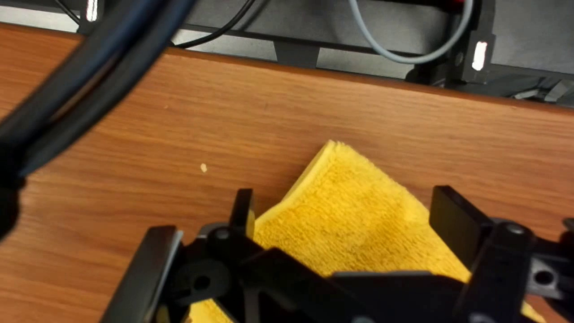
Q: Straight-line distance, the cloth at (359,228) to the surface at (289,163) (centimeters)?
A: 6.4 cm
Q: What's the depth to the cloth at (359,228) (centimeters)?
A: 20.7 cm
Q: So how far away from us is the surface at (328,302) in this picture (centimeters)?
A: 7.4 cm
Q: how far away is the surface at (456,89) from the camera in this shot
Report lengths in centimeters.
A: 23.5 cm
